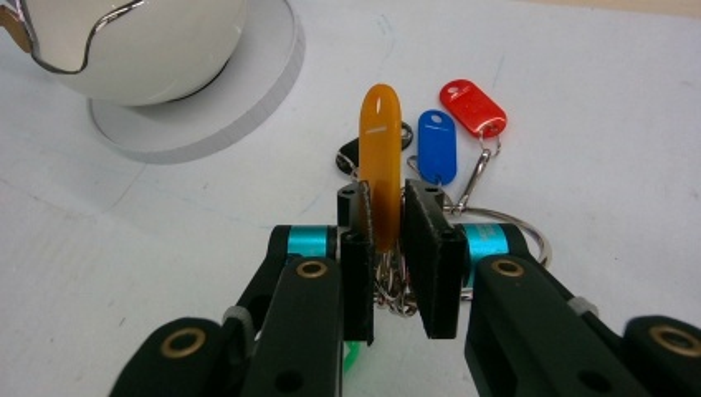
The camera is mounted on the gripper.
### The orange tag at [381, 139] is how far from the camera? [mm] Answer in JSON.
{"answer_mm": 109}

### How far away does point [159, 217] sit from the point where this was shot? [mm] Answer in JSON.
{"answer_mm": 223}

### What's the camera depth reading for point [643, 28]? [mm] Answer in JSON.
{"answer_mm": 207}

